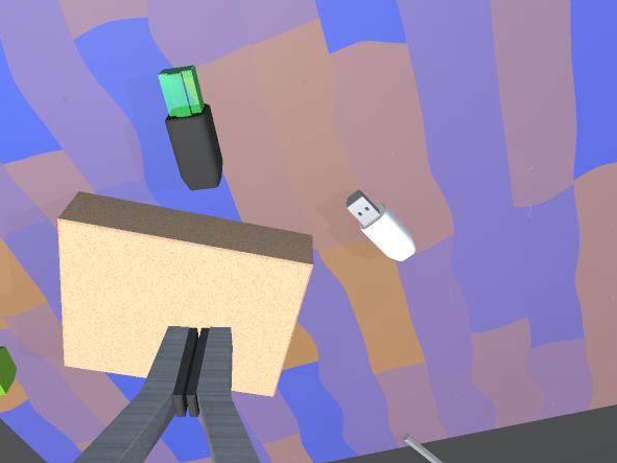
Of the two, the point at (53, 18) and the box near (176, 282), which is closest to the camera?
The point at (53, 18) is closer.
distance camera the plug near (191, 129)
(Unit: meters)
Depth: 0.170 m.
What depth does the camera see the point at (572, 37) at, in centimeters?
Approximately 17.0 cm.
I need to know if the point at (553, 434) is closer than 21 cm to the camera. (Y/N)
N.
